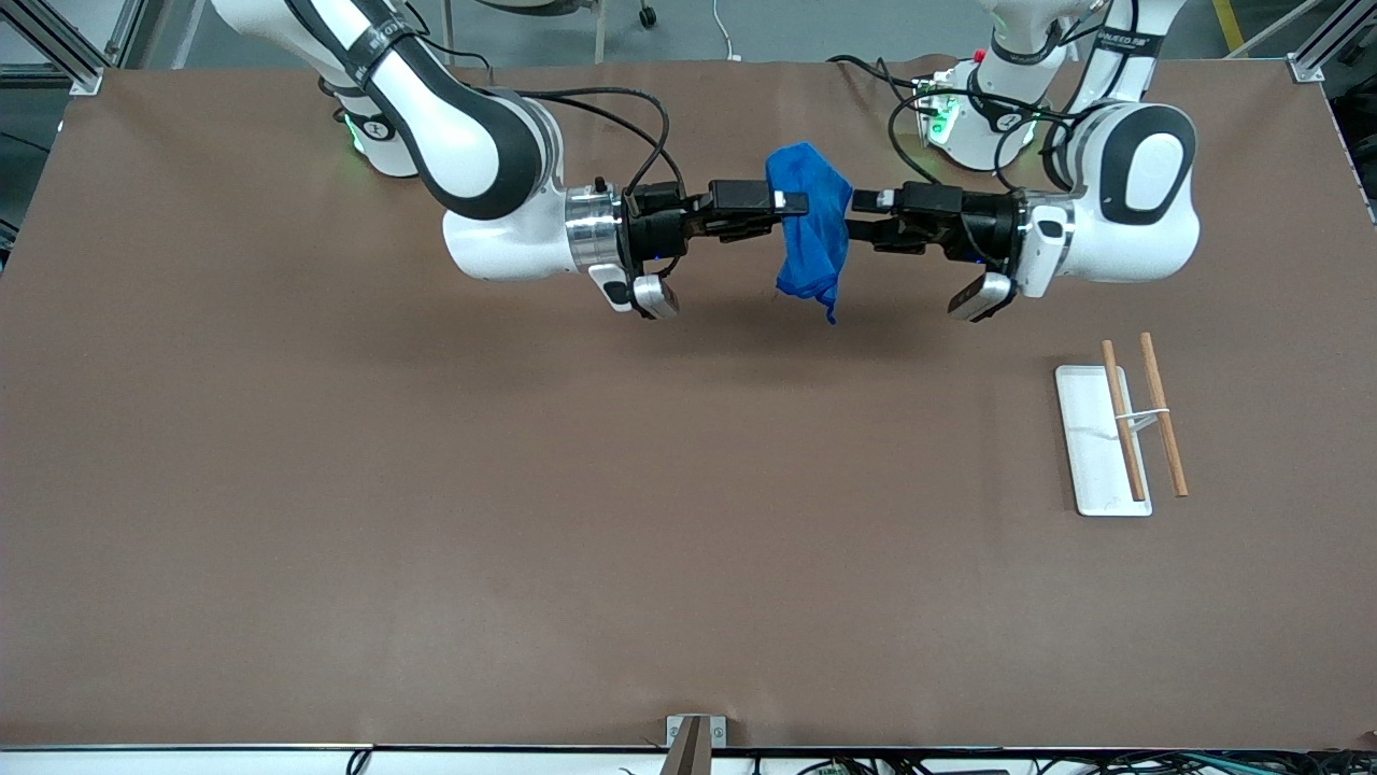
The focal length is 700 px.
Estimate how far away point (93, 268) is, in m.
1.25
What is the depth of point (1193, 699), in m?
0.97
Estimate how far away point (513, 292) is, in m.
1.22
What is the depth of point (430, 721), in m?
0.98
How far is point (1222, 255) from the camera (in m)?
1.23
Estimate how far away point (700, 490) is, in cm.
109.0
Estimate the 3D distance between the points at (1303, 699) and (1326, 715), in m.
0.03
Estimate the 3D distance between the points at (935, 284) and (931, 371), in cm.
16.5
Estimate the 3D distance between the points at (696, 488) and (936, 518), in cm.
36.8
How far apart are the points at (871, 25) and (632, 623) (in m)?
2.34
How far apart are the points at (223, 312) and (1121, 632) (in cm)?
152.1
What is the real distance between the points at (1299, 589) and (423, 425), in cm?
134.1
